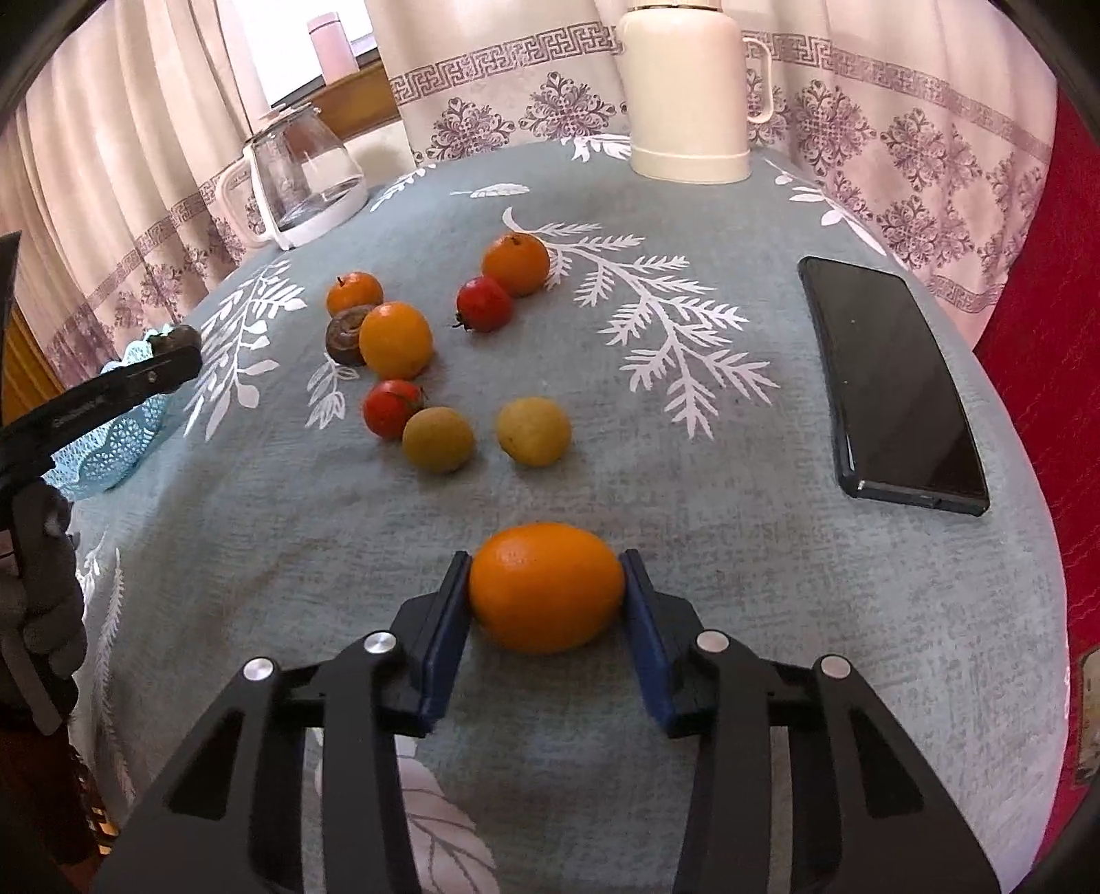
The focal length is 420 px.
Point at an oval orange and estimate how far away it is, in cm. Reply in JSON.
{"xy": [547, 585], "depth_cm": 9.6}
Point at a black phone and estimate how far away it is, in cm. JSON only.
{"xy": [891, 386], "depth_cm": 13.7}
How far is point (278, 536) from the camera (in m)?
0.158
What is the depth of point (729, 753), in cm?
4.6
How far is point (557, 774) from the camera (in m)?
0.088
